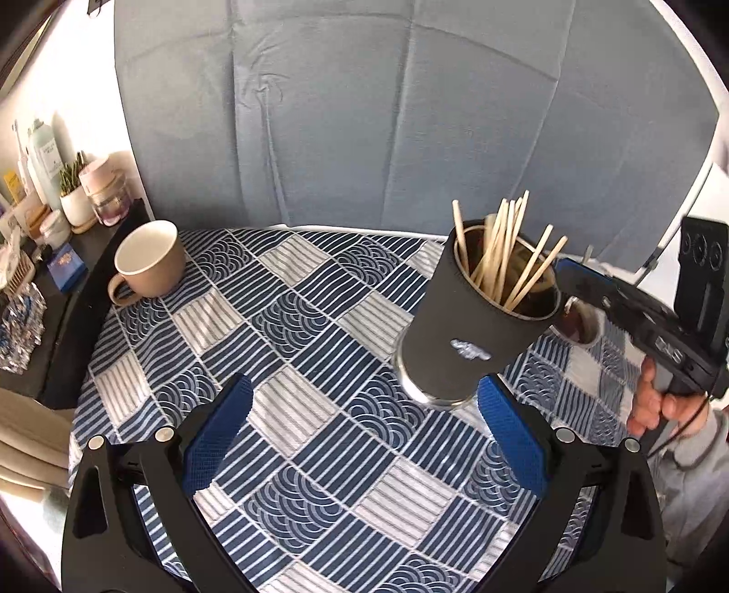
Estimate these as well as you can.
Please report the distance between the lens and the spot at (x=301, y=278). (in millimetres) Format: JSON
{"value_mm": 366}
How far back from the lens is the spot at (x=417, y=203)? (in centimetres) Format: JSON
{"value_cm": 39.7}
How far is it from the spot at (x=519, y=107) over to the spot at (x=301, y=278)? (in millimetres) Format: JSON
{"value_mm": 376}
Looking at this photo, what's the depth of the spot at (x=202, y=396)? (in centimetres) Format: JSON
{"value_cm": 24.9}
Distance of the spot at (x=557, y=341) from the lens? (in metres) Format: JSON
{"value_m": 0.346}
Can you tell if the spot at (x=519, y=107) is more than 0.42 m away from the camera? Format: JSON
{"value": false}
